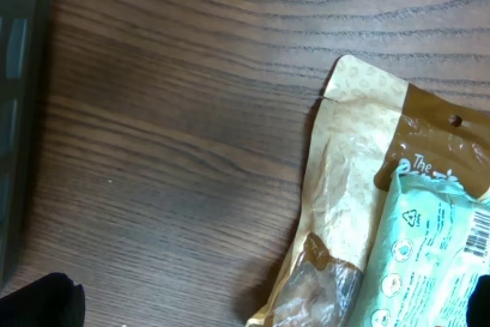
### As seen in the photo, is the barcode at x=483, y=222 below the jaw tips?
no

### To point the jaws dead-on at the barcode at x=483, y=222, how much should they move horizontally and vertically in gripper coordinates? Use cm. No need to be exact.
right by 12 cm; down by 5 cm

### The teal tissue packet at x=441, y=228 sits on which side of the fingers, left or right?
right

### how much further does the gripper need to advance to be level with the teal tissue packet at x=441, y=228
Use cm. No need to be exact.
10 cm

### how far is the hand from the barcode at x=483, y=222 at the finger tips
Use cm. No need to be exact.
17 cm

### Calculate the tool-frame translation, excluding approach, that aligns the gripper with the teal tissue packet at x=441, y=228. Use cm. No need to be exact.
right by 9 cm; down by 5 cm

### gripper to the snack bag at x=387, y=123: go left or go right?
right

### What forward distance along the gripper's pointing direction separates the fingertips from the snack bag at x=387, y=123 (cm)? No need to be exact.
13 cm

